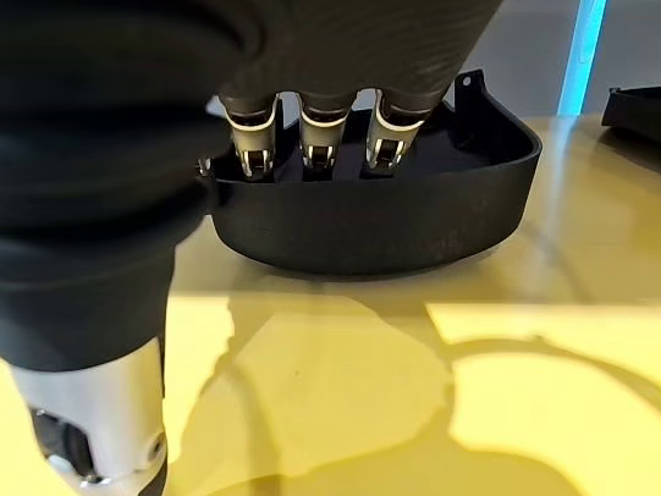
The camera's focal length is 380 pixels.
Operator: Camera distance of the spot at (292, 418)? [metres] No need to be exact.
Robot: 0.10 m
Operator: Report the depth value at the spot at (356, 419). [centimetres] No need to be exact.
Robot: 10 cm
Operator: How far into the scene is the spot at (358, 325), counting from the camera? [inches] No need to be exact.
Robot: 5 in
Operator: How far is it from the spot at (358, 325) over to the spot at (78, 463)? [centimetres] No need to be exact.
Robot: 9 cm
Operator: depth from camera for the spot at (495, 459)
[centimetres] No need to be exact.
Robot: 9 cm
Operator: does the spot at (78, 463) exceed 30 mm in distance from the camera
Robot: yes
